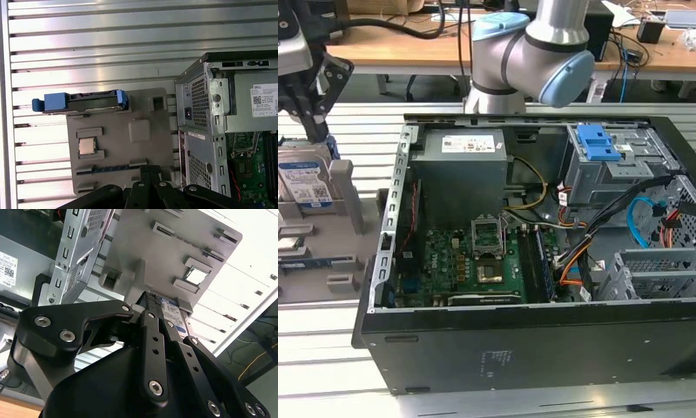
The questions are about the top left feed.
pixel 42,36 vs the disk near 82,101 closest ... The disk near 82,101.
the disk near 82,101 ↔ pixel 236,23 distance ... 39.0 cm.
depth to pixel 41,38 ... 38.1 cm.
pixel 145,147 depth from viewpoint ... 36.8 cm.
range to pixel 246,7 ... 39.3 cm.
